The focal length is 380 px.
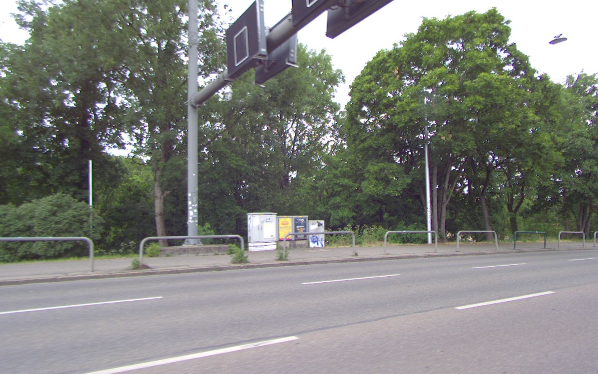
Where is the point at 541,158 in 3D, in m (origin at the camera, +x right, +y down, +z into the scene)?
(15.40, -1.71, 25.61)

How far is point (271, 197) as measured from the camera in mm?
28093

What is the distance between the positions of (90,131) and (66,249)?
929cm

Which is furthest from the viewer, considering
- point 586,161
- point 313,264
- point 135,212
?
point 586,161

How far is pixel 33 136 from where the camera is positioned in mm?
19005

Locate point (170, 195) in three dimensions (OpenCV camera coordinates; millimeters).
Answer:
(-9152, 558, 26660)

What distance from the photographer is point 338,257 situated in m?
13.0

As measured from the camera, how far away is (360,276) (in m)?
8.94

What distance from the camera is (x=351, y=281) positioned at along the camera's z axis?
27.2ft

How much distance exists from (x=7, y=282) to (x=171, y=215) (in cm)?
1854

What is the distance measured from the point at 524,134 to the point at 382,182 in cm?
749

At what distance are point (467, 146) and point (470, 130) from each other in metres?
1.06

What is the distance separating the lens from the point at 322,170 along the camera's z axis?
2619 centimetres

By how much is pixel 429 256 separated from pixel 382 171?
8.88 metres

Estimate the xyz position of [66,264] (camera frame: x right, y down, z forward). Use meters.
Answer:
(-6.11, 1.95, 9.60)

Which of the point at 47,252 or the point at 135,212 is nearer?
the point at 47,252

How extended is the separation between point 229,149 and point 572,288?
22.8 metres

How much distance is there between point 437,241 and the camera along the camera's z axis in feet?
65.6

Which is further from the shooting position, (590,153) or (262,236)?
(590,153)

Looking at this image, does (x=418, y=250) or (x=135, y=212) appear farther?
(x=135, y=212)

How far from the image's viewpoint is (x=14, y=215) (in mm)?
11853

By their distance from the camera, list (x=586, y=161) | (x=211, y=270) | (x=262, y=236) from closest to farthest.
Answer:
1. (x=211, y=270)
2. (x=262, y=236)
3. (x=586, y=161)

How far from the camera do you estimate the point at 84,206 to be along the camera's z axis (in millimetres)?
13337
